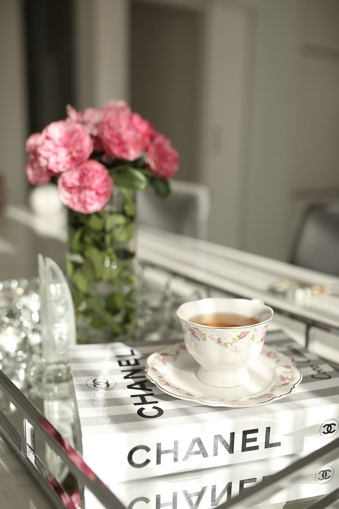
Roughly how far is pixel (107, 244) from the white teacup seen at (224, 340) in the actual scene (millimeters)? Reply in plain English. distance from pixel (107, 244) to the white teacup seen at (224, 340) is roughly 304 mm
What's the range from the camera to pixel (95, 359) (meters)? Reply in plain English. In this image, the depth of pixel (95, 359) is roughly 0.778 m.
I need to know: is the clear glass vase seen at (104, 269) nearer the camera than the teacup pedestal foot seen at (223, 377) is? No.
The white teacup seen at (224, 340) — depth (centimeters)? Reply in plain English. The camera is separated from the white teacup seen at (224, 340) by 70.7 cm.
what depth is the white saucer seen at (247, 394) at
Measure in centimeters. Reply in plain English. In this image, the depth of the white saucer seen at (247, 394) is roughly 71.6 cm.
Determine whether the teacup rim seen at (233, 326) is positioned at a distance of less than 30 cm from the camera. No.
